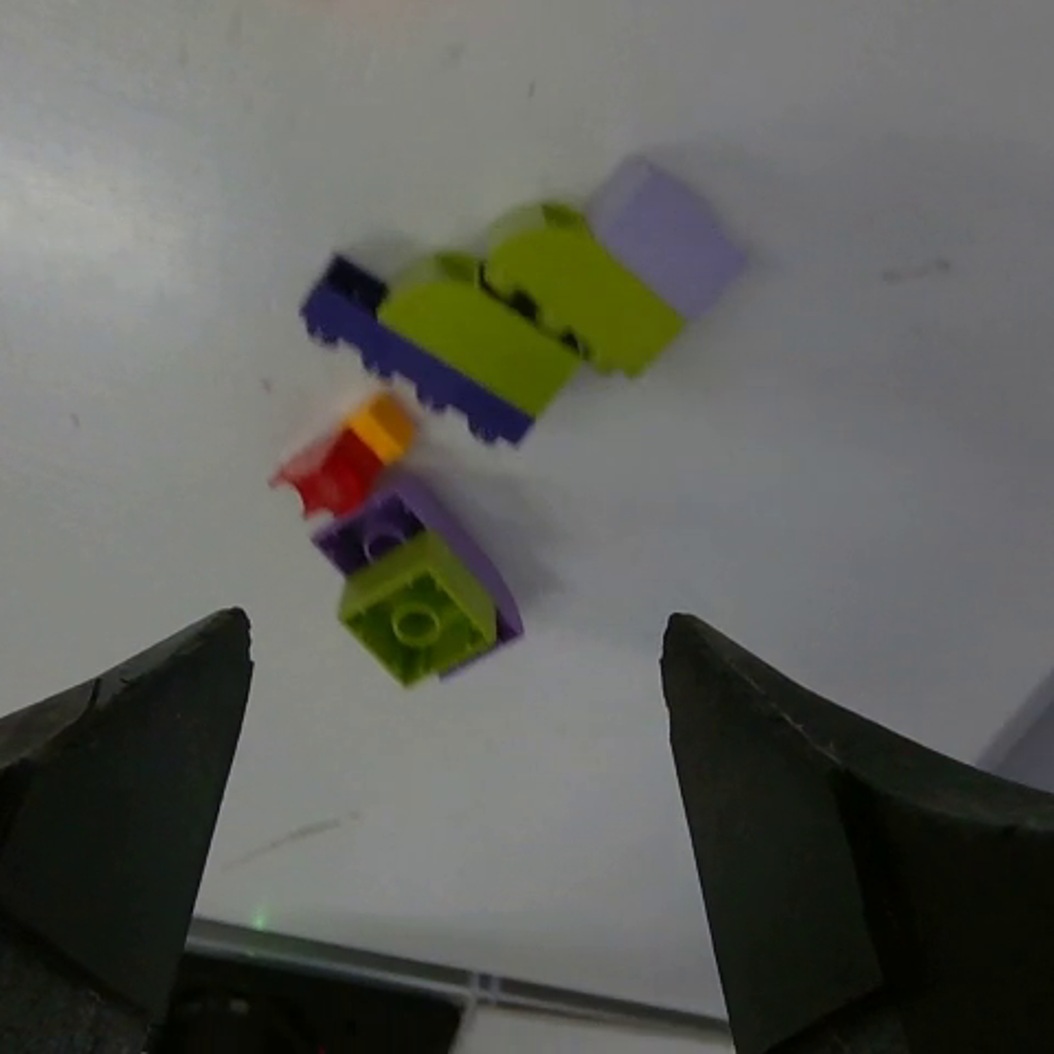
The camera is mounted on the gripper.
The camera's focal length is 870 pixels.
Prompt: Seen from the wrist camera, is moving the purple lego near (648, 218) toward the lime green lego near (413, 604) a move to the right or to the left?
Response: Left

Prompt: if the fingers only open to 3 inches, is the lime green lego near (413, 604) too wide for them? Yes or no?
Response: No

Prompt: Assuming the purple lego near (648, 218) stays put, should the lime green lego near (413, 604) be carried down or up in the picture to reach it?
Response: Up

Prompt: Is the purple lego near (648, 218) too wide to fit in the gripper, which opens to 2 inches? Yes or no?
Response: No

